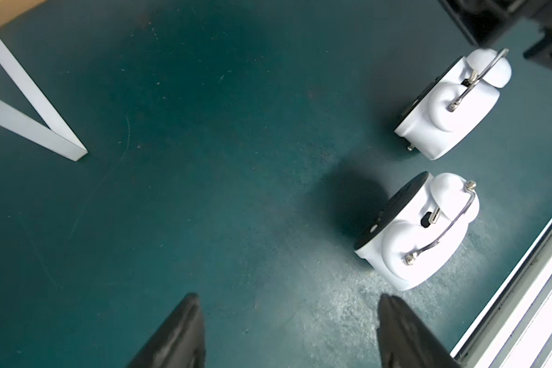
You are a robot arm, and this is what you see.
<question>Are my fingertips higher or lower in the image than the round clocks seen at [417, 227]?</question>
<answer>Lower.</answer>
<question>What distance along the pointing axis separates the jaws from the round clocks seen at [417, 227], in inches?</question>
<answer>3.9 inches forward.</answer>
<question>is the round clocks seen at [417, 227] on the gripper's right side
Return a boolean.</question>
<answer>True</answer>
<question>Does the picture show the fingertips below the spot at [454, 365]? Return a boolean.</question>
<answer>False.</answer>
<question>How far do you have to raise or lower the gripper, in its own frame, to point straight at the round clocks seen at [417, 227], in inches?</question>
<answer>2.3 inches down.</answer>
